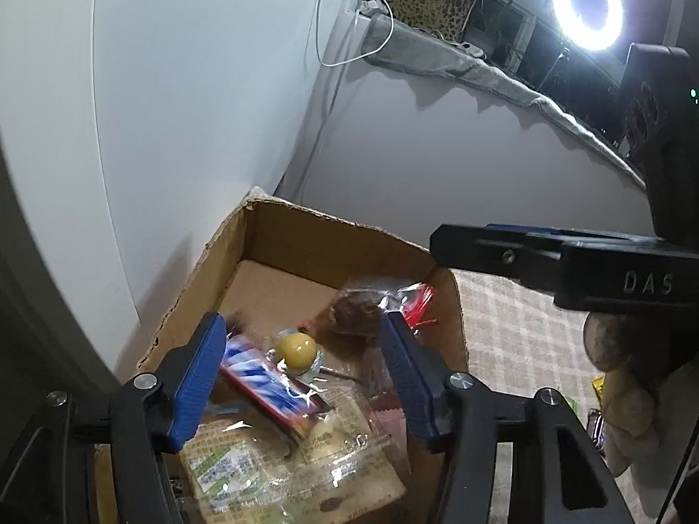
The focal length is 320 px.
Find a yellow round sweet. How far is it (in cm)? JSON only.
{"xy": [296, 348], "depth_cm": 19.5}
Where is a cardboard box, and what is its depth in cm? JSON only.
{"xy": [276, 261], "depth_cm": 25.9}
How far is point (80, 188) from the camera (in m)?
0.080
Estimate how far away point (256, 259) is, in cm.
26.2
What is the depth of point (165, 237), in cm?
18.0
